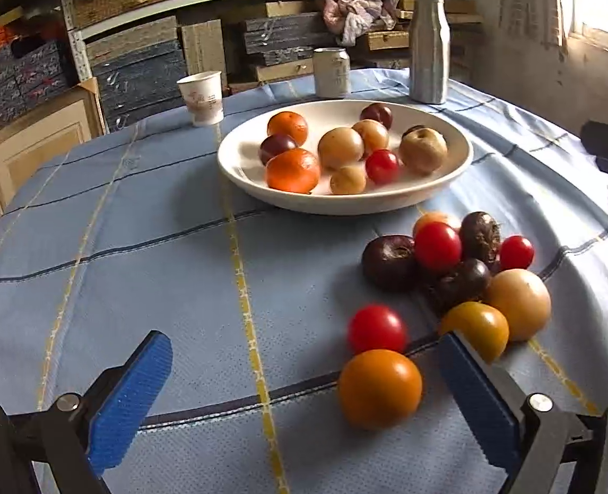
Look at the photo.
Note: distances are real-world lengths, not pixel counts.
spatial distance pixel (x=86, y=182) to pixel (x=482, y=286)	0.483 m
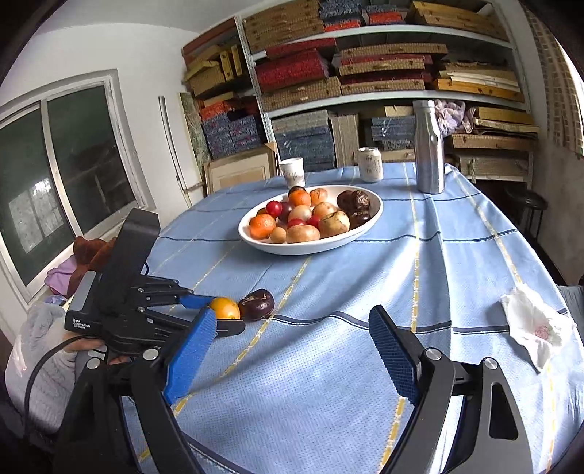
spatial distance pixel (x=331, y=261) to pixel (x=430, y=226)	0.173 m
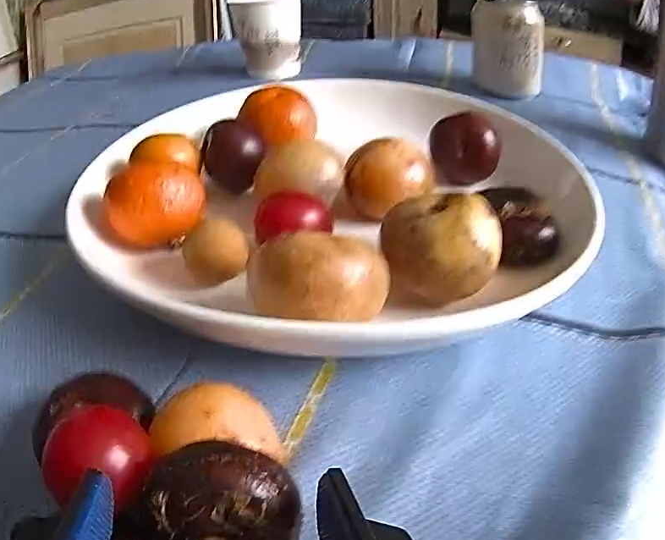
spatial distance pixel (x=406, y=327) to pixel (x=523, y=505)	0.065 m
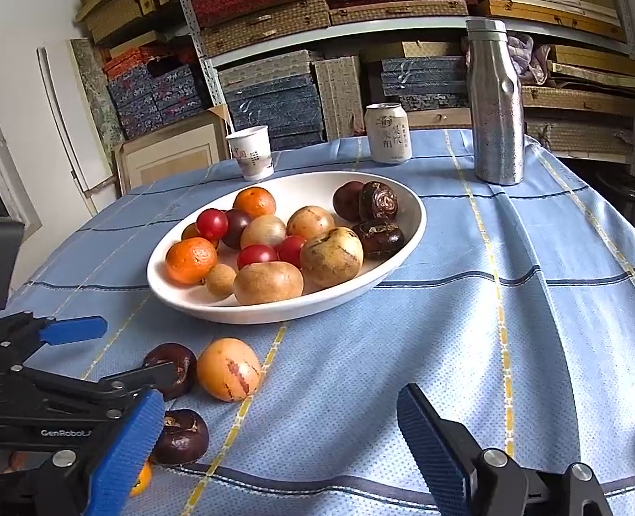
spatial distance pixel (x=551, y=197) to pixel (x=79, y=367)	0.521 m
